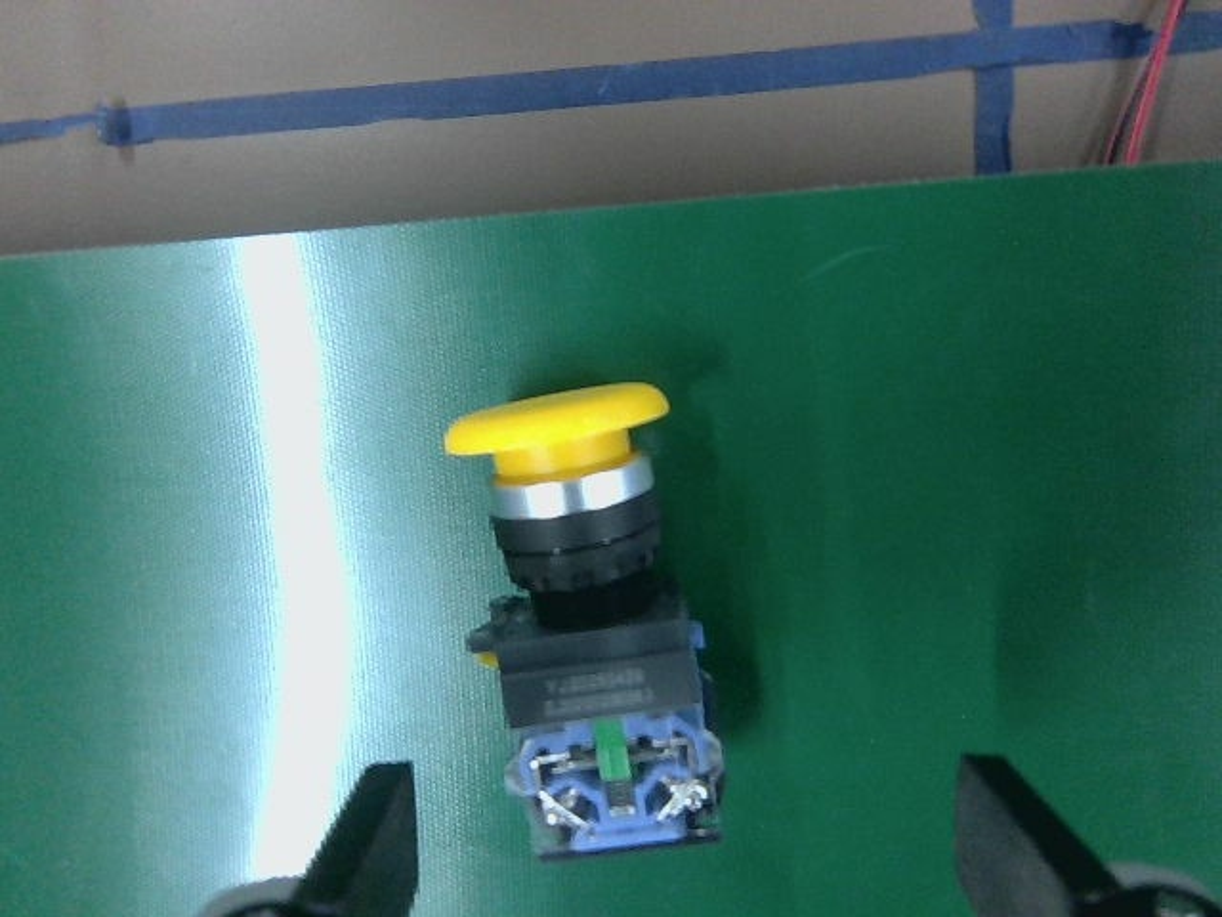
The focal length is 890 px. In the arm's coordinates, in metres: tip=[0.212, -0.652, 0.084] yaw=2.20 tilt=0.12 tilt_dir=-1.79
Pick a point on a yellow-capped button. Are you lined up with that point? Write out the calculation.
Yellow-capped button: pixel (566, 434)
Going straight down, the gripper lands at: (680, 778)
Offset right in the image ≈ -0.018 m
Offset up in the image ≈ 0.062 m
Image right, in the arm's axes = (cos(yaw), sin(yaw)) = (cos(2.20), sin(2.20)) = (-0.589, 0.808)
Image up, in the arm's axes = (-sin(yaw), cos(yaw)) = (-0.808, -0.589)
Move = offset right · image right + offset up · image up = -0.018 · (-0.589, 0.808) + 0.062 · (-0.808, -0.589) = (-0.039, -0.051) m
Target = tip + move = (0.212, -0.652) + (-0.039, -0.051) = (0.173, -0.703) m
Distance to move = √((-0.039)² + (-0.051)²) = 0.064 m
Lined up (within 0.02 m)? 0.064 ≥ 0.02, so no
